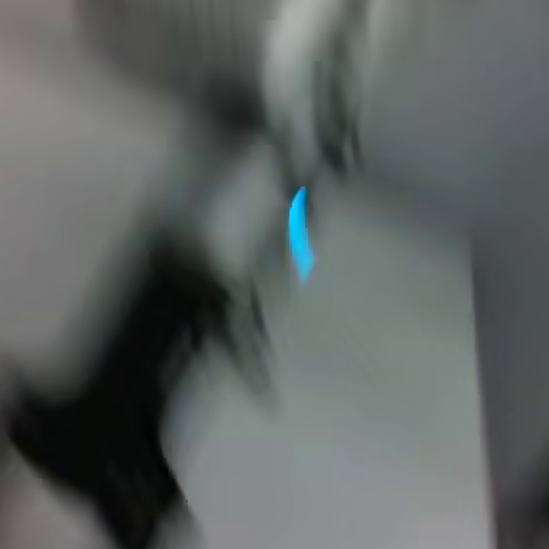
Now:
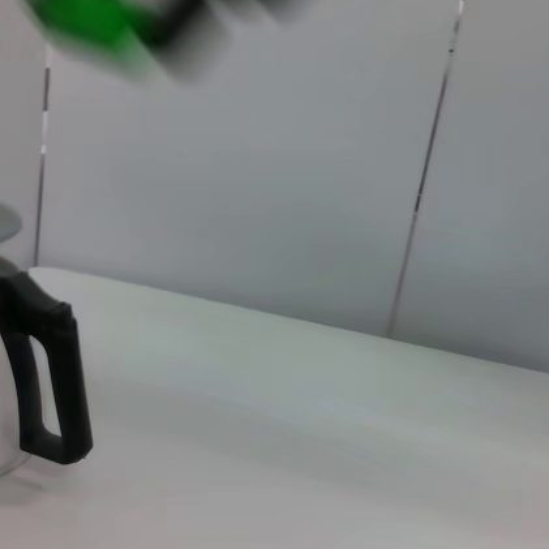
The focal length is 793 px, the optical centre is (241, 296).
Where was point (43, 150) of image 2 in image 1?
out of view
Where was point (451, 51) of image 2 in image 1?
out of view
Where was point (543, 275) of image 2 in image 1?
[451, 184]
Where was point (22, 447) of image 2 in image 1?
out of view
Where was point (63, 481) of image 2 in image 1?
out of view
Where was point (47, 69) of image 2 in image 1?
out of view
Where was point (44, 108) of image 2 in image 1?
out of view
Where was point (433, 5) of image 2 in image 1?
out of view
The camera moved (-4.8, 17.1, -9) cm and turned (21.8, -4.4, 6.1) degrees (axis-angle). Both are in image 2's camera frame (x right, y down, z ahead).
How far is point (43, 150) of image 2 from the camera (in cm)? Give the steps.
In image 1: out of view, so can't triangulate
Estimated depth: about 84.4 cm
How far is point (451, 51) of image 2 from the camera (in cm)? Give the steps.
In image 1: out of view, so can't triangulate
Estimated depth: about 75.0 cm
